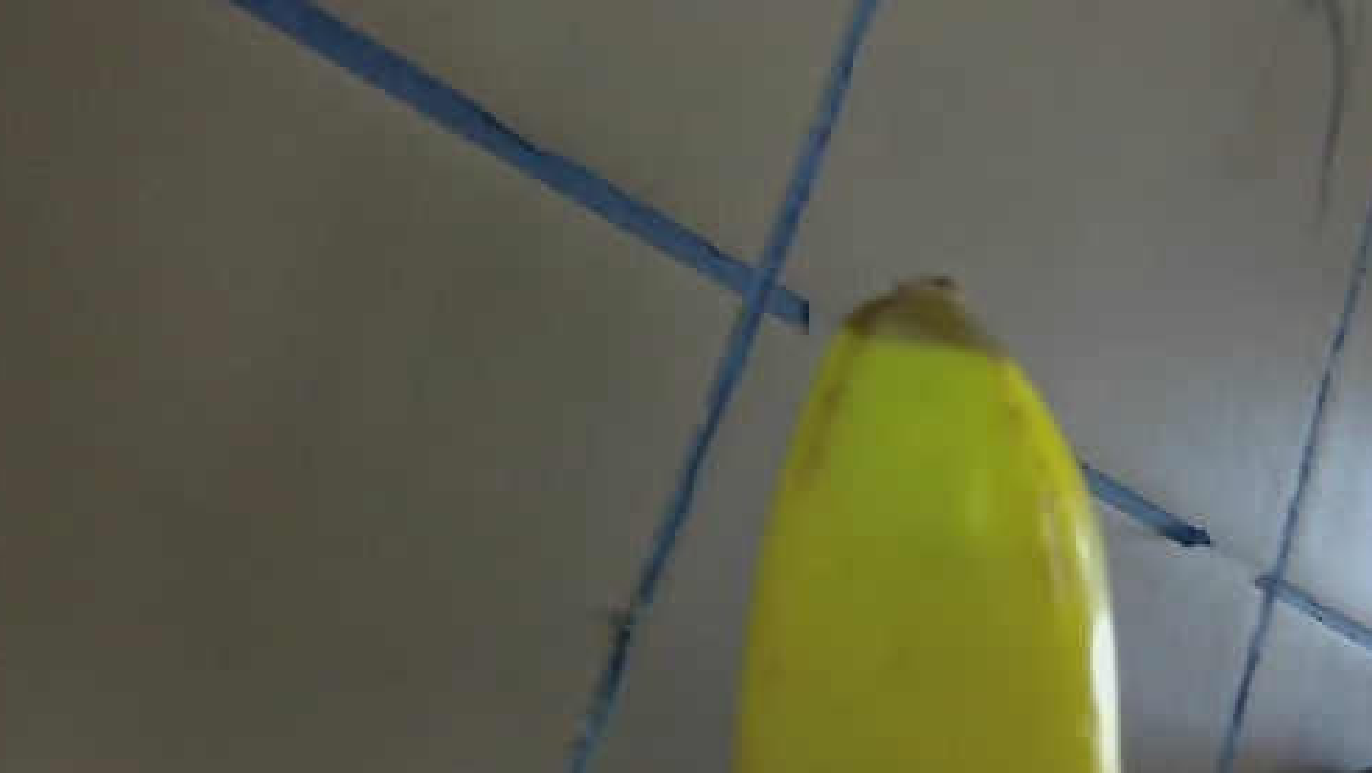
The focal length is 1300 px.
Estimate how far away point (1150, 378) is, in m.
0.583
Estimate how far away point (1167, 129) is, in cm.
57.4
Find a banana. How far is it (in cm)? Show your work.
Location: (930, 682)
Opposite edges: (757, 587), (1105, 587)
Apparent span = 1105 - 757 = 348 px
True span: about 3.2 cm
Depth = focal length * true span / apparent span = 1300 * 3.2 / 348 = 12.0 cm
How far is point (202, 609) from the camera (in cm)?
31.1
